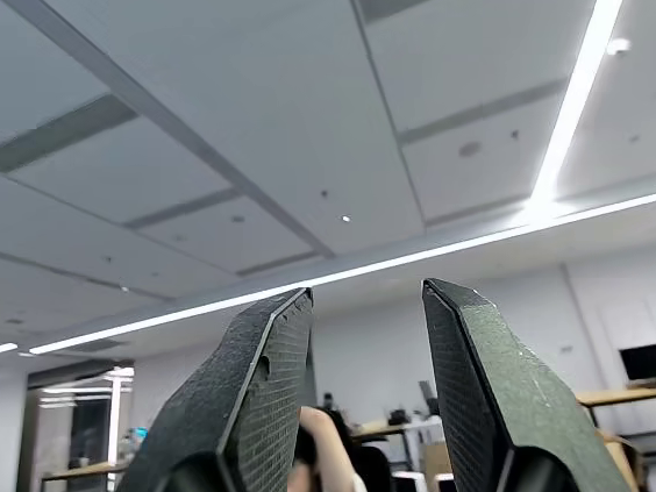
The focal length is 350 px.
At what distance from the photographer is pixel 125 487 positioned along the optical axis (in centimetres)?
4.9

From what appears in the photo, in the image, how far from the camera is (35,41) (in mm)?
1413

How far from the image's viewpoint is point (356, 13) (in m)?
1.481

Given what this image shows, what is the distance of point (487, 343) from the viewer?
6.1 cm

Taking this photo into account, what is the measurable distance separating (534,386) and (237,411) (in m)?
0.048

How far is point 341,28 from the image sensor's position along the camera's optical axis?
1526 mm

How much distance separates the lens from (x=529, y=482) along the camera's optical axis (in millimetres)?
48

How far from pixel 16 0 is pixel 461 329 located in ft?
6.041

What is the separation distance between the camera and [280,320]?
74mm

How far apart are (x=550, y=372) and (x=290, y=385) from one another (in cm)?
5.0

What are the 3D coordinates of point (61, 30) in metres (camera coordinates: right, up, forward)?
(-0.979, 0.785, 1.401)

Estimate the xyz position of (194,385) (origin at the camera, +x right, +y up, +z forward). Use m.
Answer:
(-0.023, -0.024, 0.060)

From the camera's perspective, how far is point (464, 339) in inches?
2.49

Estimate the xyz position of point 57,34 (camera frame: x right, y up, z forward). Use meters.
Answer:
(-0.999, 0.778, 1.411)

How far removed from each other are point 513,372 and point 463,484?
2.6 cm

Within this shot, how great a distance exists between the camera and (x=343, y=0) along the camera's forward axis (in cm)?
143.3
